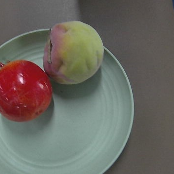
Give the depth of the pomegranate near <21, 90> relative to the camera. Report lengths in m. 0.270 m
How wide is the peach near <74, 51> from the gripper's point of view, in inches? 3.0 in
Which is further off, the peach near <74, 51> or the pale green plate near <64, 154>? the pale green plate
